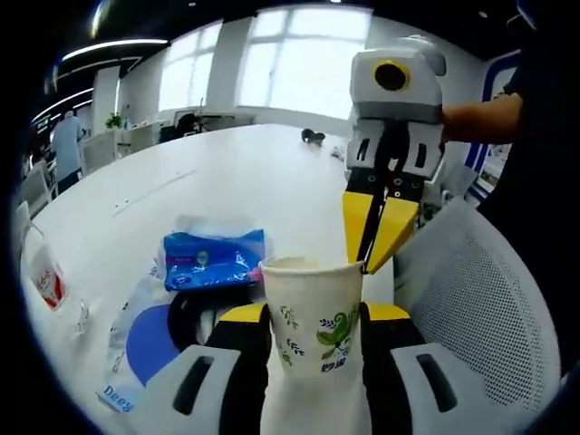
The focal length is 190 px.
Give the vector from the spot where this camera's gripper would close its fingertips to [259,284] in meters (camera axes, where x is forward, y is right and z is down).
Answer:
(0.107, -0.061, 0.027)

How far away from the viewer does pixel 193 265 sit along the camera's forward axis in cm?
18.7

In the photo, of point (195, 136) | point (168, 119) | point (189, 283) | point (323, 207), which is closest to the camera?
point (189, 283)

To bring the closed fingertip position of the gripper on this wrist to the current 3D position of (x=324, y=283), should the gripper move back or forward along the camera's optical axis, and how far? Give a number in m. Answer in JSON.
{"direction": "back", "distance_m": 0.035}

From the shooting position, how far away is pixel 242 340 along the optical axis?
0.224 ft

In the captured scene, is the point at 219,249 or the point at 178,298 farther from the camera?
the point at 219,249

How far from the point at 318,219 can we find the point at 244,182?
0.23m

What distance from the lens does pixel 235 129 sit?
49.06 inches

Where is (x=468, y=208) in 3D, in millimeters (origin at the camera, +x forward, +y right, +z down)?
(223, 248, -22)

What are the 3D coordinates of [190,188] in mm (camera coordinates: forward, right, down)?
(408, -295, -85)

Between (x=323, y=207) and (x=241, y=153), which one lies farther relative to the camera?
(x=241, y=153)

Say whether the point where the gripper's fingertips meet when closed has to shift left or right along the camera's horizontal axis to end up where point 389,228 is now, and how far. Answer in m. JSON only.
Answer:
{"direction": "right", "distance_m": 0.053}

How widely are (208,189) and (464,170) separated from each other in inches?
93.53

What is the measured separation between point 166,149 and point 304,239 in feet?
2.76

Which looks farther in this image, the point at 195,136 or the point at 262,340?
the point at 195,136

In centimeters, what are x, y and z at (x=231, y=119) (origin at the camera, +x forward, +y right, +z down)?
(209.5, -101.2, -135.8)

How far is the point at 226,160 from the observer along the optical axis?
0.60 meters

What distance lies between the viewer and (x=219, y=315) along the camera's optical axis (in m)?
0.18

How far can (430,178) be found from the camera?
11.0cm

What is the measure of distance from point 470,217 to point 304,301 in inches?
10.86

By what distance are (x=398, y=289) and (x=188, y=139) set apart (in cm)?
120.8

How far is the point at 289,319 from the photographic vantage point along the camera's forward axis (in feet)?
0.31

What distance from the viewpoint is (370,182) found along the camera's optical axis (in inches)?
5.11

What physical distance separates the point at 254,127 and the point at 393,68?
1552 millimetres

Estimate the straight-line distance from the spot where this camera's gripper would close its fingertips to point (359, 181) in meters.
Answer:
0.09

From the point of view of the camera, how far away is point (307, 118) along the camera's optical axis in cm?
220.4

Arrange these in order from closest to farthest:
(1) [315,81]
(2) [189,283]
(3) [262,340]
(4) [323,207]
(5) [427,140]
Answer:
(3) [262,340], (5) [427,140], (2) [189,283], (4) [323,207], (1) [315,81]
